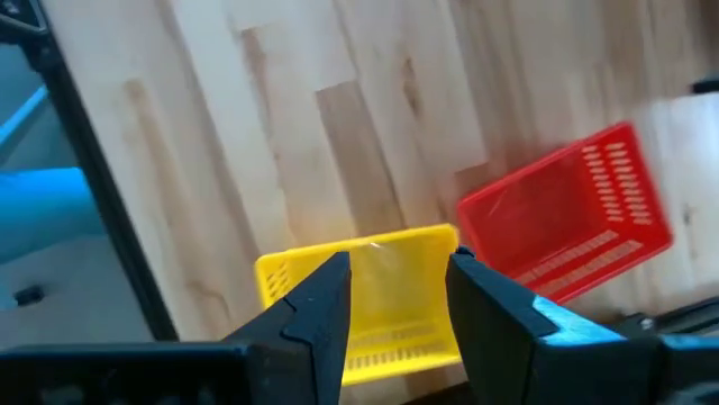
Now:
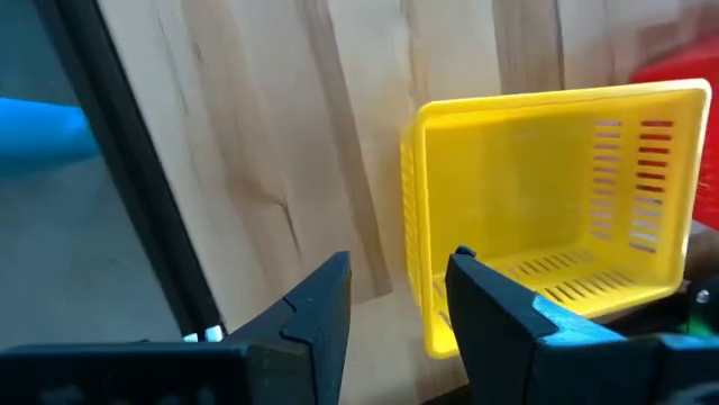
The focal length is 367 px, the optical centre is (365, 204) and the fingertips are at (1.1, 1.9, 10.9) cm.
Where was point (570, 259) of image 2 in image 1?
[422, 329]
